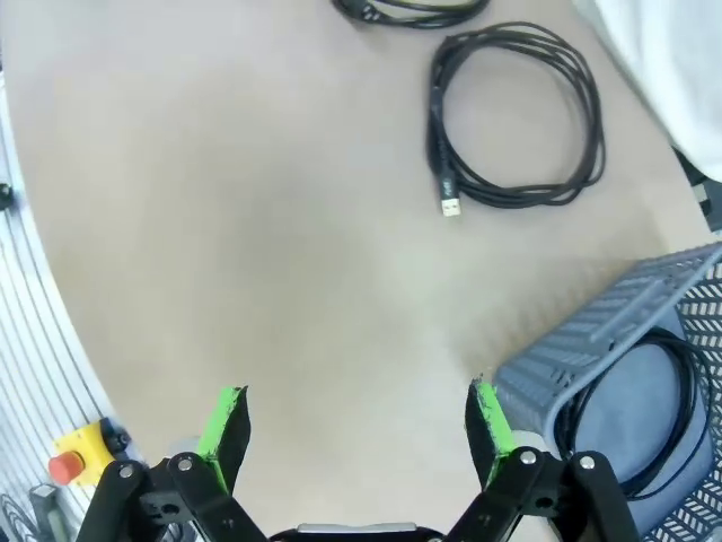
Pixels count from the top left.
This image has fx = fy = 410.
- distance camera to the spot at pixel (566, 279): 315 mm
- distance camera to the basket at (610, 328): 229 mm
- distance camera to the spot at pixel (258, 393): 312 mm
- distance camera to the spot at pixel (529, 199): 302 mm
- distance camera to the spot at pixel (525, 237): 316 mm
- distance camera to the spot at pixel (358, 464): 311 mm
